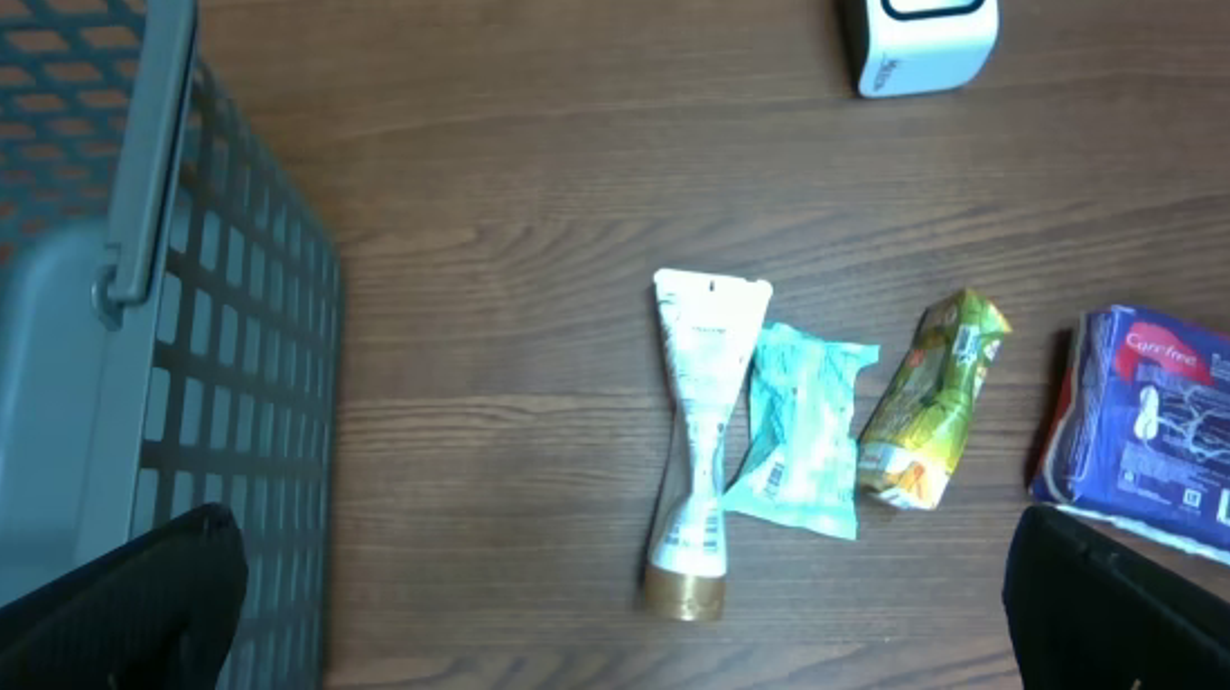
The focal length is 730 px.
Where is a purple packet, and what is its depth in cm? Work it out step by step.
Pixel: (1179, 451)
Endpoints: (1157, 541), (1226, 339)
Size in pixels = √((1226 - 1157)² + (541 - 339)²) = 213 px
True size ≈ 12.7 cm
Depth = focal length · true size / size in pixels = 730 · 12.7 / 213 = 43.5 cm
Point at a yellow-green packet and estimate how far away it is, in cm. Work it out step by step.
Pixel: (915, 433)
Endpoints: (885, 501), (980, 296)
Size in pixels = √((980 - 885)² + (501 - 296)²) = 226 px
True size ≈ 13.6 cm
Depth = focal length · true size / size in pixels = 730 · 13.6 / 226 = 43.9 cm
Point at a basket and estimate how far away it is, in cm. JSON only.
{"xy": [119, 265], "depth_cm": 23.0}
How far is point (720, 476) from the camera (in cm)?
42.6
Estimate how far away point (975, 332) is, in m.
0.43
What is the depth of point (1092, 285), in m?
0.50
